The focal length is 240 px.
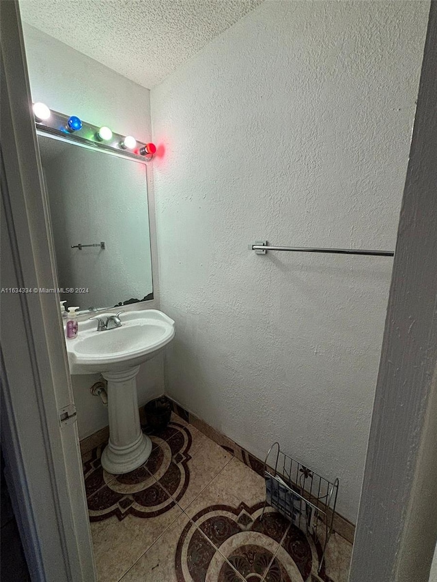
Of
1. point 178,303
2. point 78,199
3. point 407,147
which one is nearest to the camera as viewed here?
point 407,147

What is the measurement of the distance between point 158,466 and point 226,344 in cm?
83

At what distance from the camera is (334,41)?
0.85 meters

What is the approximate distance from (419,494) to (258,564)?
1.03 meters

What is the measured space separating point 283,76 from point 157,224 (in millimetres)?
1055

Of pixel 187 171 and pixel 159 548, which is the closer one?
pixel 159 548

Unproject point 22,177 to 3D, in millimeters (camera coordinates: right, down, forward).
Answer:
(-366, -213, 451)

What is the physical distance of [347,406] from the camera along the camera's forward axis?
101 cm

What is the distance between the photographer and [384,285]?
0.87m

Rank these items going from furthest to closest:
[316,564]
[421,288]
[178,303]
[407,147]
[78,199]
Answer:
1. [178,303]
2. [78,199]
3. [316,564]
4. [407,147]
5. [421,288]

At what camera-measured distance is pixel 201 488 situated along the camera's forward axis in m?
1.30

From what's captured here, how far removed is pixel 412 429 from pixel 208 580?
115cm

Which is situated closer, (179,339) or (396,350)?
(396,350)

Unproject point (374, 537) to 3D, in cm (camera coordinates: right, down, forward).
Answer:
(26, 42, 41)

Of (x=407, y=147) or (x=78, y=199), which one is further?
(x=78, y=199)

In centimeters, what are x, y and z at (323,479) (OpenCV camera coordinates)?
(49, 88, 113)

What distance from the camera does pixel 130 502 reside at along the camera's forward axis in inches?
48.8

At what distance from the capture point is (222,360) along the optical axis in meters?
1.45

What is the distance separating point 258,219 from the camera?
116 cm

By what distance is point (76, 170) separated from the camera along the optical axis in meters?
1.35

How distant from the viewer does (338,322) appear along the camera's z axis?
99 cm

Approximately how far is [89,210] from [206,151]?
0.76m

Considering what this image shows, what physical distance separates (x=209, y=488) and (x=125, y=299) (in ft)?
3.91
